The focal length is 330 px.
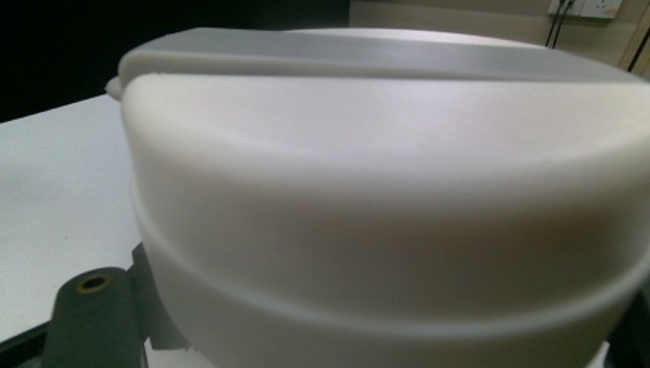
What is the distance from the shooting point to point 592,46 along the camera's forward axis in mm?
1039

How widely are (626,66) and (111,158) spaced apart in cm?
137.5

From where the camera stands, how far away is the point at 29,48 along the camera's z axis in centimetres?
68.3

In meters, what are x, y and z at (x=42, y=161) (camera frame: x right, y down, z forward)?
(-0.227, -0.018, 0.265)

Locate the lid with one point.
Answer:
(382, 192)

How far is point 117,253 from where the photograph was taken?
186 mm

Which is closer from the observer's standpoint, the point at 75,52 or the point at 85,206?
the point at 85,206

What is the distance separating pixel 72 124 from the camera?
0.32 metres

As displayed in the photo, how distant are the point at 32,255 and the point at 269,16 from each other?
95.4 cm

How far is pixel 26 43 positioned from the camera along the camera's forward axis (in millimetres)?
677

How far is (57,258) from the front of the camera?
0.18 meters

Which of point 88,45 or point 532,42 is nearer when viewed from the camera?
point 88,45

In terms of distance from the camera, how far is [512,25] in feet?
3.62

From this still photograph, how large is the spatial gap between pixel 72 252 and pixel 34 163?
13.1 centimetres

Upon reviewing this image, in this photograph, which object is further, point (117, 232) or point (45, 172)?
point (45, 172)

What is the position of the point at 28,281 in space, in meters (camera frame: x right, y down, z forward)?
(-0.152, 0.050, 0.170)

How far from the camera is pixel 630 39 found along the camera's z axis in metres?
0.98

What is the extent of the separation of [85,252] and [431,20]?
4.291 ft
